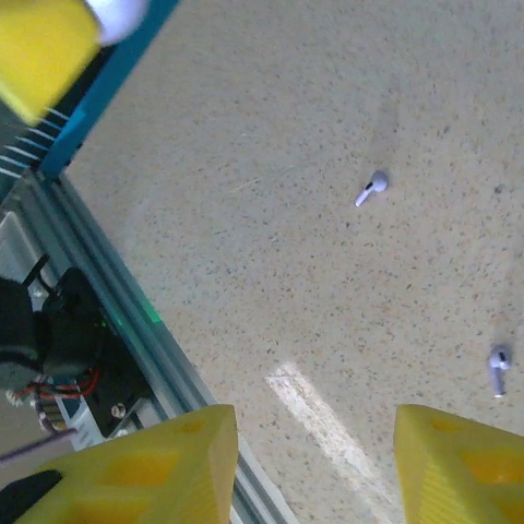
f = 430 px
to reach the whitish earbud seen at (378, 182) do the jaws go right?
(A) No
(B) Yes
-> (B)
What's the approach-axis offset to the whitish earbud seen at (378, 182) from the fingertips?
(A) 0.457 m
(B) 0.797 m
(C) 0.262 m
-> (C)
